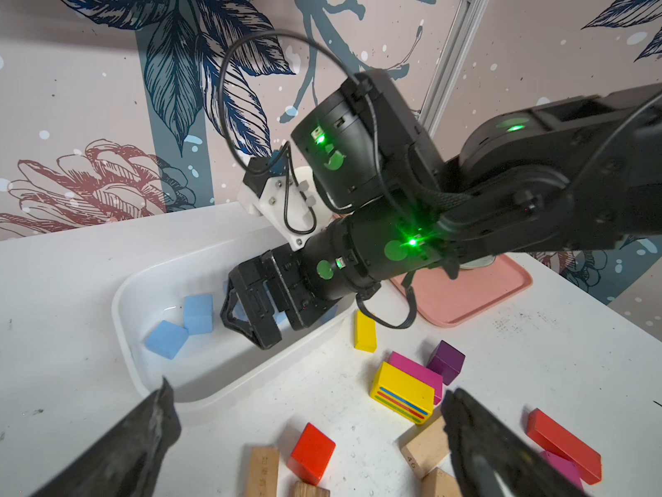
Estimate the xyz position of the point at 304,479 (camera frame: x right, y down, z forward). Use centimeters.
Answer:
(-2.4, 18.4, 23.9)

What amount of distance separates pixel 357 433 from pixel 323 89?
54.7 centimetres

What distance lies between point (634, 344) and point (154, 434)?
66.7 centimetres

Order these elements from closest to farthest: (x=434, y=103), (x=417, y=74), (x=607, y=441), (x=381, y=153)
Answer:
(x=381, y=153) → (x=607, y=441) → (x=417, y=74) → (x=434, y=103)

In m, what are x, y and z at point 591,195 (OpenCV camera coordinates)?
(0.116, -0.022, 0.136)

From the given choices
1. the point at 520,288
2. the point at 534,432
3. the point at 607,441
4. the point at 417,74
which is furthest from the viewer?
the point at 417,74

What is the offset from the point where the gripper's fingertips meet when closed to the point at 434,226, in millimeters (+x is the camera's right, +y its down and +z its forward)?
(66, -60, 66)

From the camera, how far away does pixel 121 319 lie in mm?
245

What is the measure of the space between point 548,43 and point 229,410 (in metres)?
0.780

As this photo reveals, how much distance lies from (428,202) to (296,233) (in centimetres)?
11.5

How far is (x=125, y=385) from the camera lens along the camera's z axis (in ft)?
0.850

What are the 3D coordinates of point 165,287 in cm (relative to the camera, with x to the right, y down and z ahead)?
(-19.3, 4.2, 30.9)

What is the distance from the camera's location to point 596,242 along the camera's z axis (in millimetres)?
144

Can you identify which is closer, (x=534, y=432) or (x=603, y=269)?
(x=534, y=432)

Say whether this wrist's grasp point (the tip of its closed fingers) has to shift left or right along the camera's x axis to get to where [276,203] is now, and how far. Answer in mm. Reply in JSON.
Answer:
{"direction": "left", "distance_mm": 40}

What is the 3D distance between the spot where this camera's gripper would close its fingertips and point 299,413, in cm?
21.7

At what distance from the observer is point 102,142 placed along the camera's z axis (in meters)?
0.374

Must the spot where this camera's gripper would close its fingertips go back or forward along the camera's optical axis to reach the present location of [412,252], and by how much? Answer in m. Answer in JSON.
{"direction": "forward", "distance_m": 0.089}

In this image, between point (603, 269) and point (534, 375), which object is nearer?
point (534, 375)

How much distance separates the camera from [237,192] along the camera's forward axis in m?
0.554

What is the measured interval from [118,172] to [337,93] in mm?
415

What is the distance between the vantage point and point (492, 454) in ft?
0.252

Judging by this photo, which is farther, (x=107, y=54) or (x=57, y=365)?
(x=107, y=54)

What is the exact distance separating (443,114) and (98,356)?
2.733 feet

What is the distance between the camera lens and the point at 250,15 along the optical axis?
411 mm

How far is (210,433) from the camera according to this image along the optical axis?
0.250 meters

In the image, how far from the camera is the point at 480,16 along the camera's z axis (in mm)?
627
